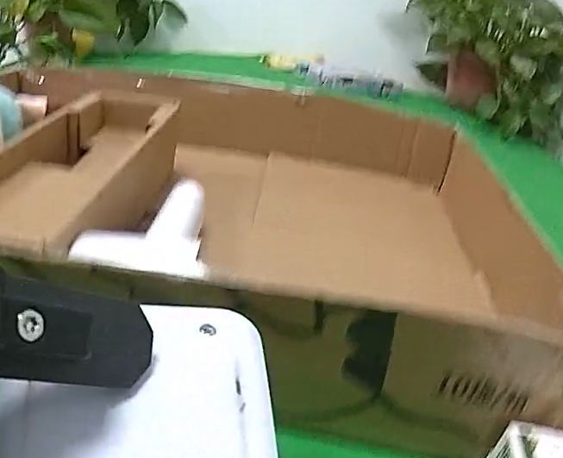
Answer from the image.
- What margin of depth does point [73, 229] have over point [264, 451] (centimetres)? Format: JSON
- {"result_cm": 9.6}
- Estimate how far point [347, 146] lies from point [73, 229] in the physical scene. (Unit: centimetres) Format: JSON
- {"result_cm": 31.4}
- how far apart point [172, 15] and point [342, 125]
(Unit: centimetres) Format: JSON
- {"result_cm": 80.9}
